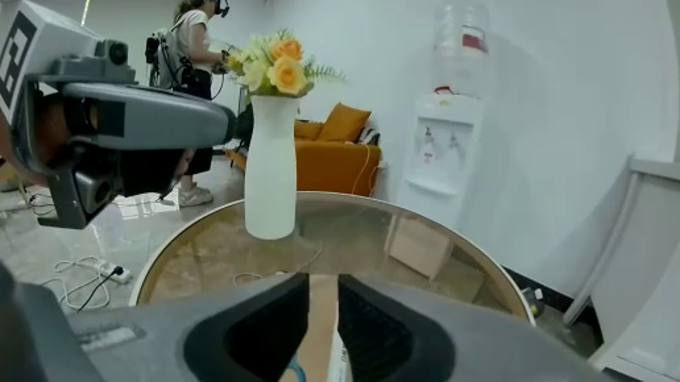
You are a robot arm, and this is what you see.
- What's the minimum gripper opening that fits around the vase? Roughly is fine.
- 8 centimetres
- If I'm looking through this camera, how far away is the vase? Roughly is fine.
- 30 centimetres
